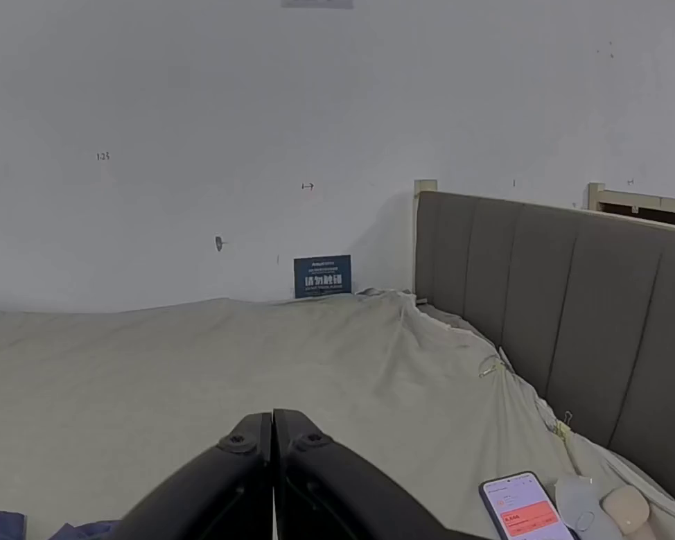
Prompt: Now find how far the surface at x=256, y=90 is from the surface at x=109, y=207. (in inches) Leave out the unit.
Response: 22.0

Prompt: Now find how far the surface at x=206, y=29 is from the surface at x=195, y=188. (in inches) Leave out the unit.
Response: 19.0

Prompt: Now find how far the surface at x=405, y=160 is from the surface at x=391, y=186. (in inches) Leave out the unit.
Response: 3.6

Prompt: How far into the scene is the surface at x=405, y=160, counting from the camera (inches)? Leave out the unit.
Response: 46.8

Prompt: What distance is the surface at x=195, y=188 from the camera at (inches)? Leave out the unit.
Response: 42.0

